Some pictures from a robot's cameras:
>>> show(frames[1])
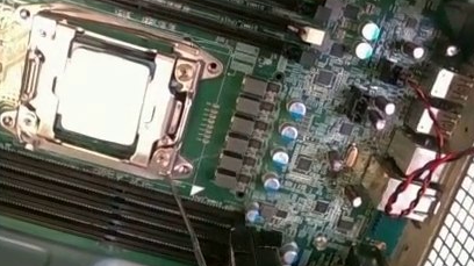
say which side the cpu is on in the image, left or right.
Left
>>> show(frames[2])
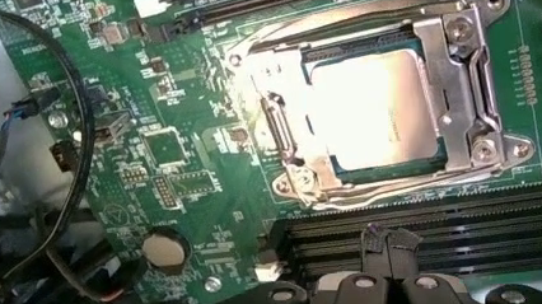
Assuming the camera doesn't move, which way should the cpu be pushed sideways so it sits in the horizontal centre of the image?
Left
